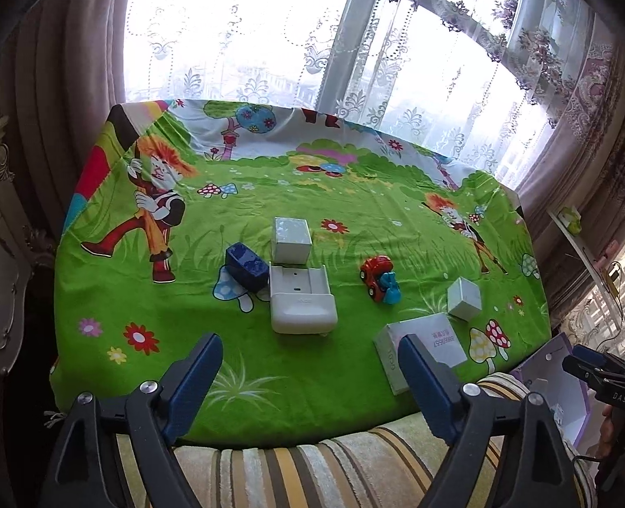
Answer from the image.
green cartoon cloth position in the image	(314, 211)
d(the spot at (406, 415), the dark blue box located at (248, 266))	22 cm
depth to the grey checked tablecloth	No grey checked tablecloth in view
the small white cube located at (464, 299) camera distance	29 cm
